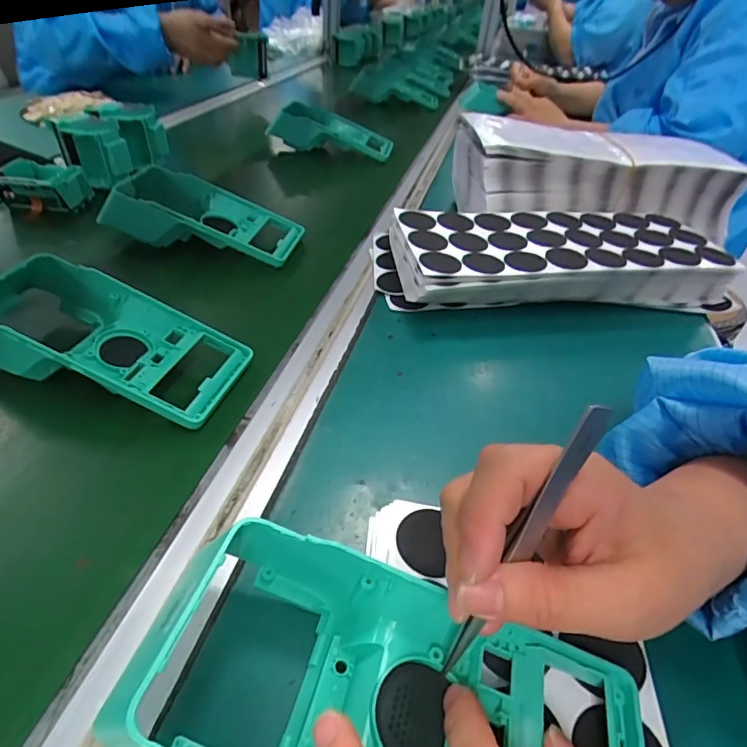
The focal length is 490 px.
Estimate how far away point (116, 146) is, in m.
0.55
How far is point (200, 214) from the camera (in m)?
0.46
